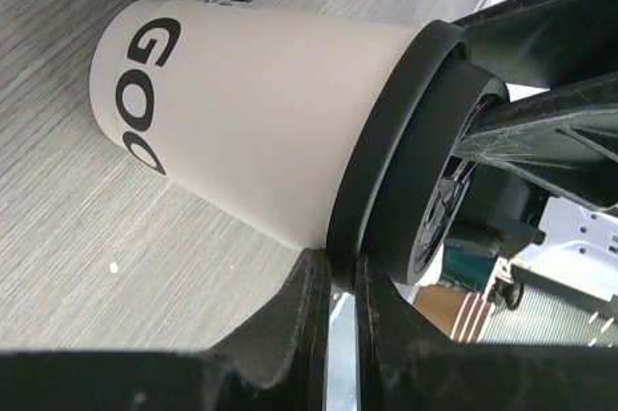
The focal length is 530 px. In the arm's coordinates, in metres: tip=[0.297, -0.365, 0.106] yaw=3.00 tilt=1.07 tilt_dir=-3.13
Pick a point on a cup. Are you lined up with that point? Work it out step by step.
Cup: pixel (255, 121)
Where the gripper would land if lowered straight down: (257, 219)
Gap right in the picture ≈ 0.010 m
Gap up in the picture ≈ 0.030 m
Picture right, in the arm's axes = (cos(yaw), sin(yaw)) = (cos(3.00), sin(3.00)) = (-0.990, 0.141)
Picture up, in the arm's axes = (-sin(yaw), cos(yaw)) = (-0.141, -0.990)
Move = gap right × picture right + gap up × picture up = 0.010 × (-0.990, 0.141) + 0.030 × (-0.141, -0.990) = (-0.014, -0.028) m
New position = tip + move = (0.297, -0.365) + (-0.014, -0.028) = (0.283, -0.393) m
Length of the move = √((-0.014)² + (-0.028)²) = 0.031 m
Lined up (within 0.02 m)? 0.031 ≥ 0.02, so no
